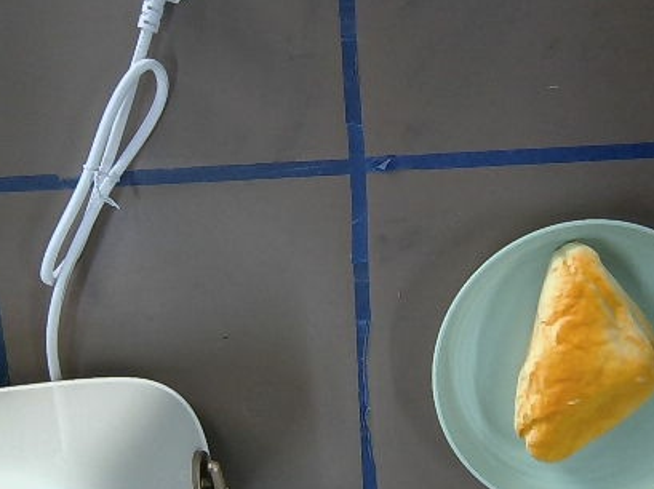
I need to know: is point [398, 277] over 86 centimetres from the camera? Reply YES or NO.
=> NO
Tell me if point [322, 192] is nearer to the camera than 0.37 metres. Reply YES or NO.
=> NO
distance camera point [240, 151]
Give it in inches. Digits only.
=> 18.8
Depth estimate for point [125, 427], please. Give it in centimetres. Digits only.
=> 42.1
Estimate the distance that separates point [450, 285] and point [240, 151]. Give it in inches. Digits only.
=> 6.3
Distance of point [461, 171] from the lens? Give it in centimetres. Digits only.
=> 47.2
